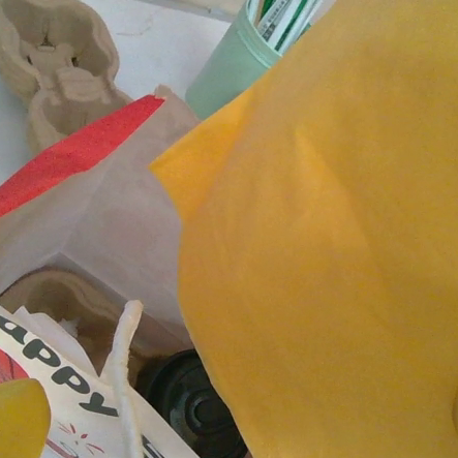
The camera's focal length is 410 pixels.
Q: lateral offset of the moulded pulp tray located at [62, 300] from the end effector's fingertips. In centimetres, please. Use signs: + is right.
-15.8
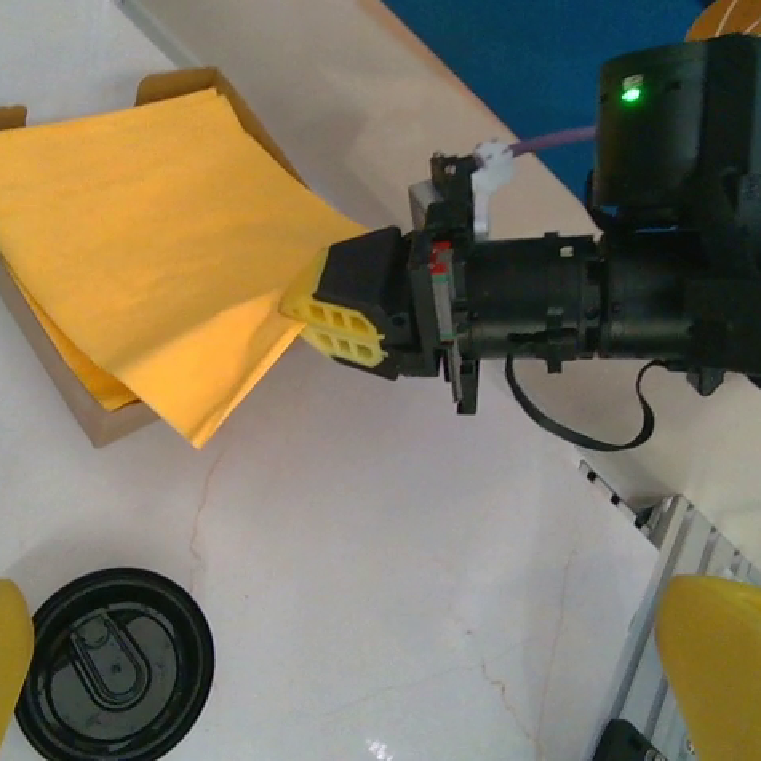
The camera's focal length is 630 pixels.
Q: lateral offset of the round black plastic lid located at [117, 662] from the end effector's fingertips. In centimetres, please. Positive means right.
-10.7
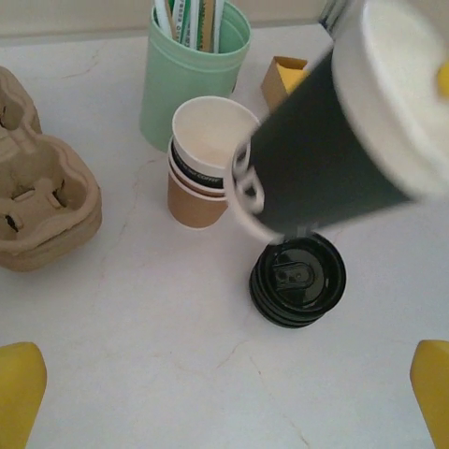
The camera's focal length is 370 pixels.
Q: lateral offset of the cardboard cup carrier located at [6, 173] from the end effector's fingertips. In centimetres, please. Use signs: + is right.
-19.6
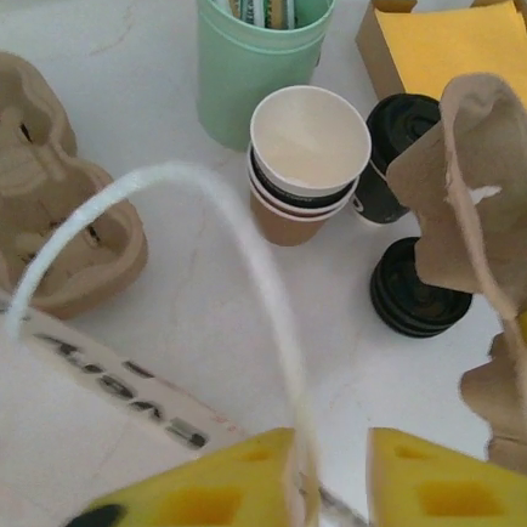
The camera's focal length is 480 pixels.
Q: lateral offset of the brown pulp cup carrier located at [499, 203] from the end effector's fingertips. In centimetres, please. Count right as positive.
9.3
